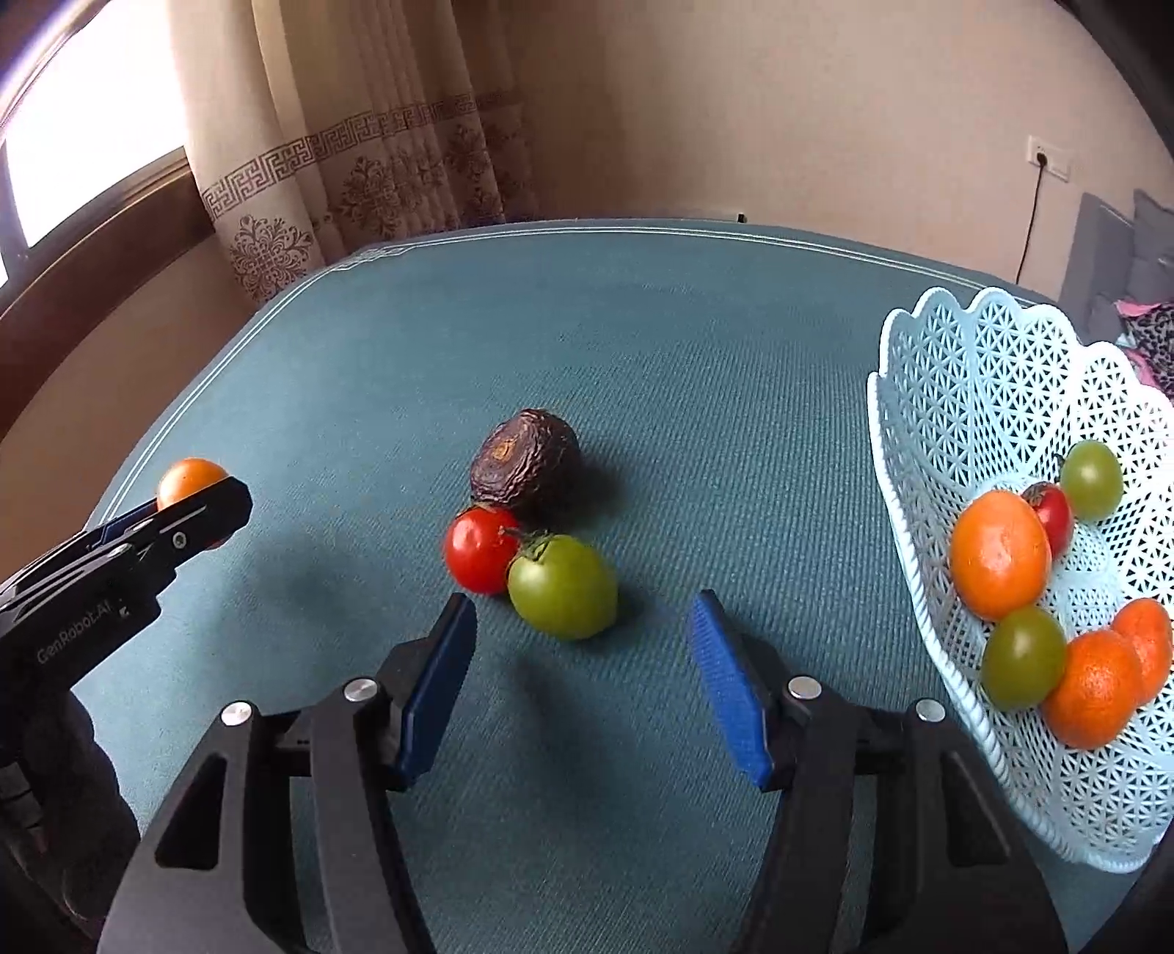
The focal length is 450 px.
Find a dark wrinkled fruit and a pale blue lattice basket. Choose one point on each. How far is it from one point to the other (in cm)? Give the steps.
Dark wrinkled fruit: at (527, 459), depth ≈ 14.3 cm
Pale blue lattice basket: at (946, 412), depth ≈ 12.9 cm
Offset across the image ≈ 15.8 cm
Depth offset = 14.3 - 12.9 = 1.4 cm
Total distance = √(offset across the image² + depth offset²) = √(15.8² + 1.4²) = 15.9 cm
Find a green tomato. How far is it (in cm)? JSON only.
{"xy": [562, 596], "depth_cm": 11.2}
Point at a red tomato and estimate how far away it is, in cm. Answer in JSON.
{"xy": [481, 549], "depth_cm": 12.9}
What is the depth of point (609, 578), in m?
0.120
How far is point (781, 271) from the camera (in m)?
0.259
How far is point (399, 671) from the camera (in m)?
0.080
